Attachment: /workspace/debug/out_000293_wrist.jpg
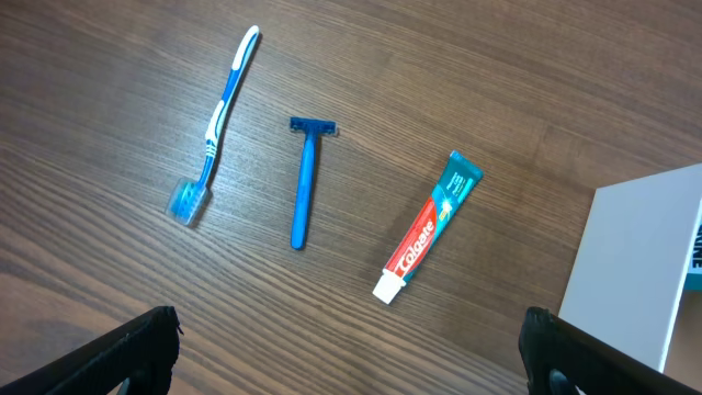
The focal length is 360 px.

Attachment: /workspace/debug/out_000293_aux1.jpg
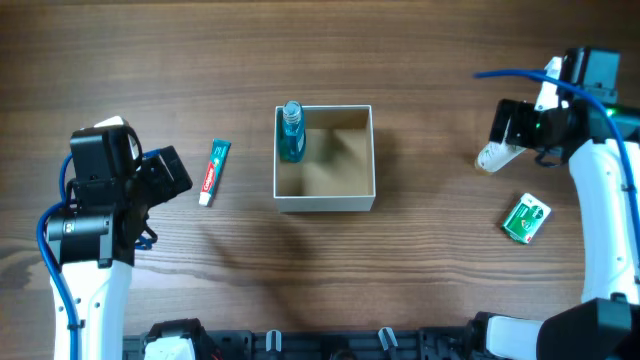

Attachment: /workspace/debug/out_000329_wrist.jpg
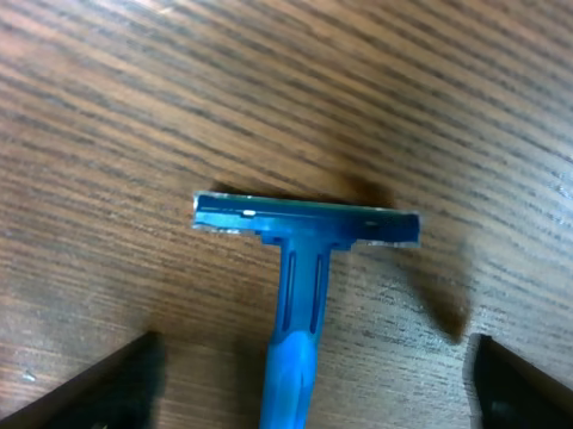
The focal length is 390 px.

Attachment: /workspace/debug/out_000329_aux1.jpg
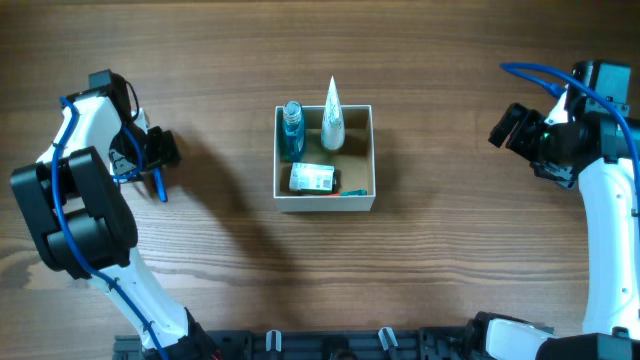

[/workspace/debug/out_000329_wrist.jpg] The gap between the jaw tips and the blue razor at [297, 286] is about 0.030 meters.
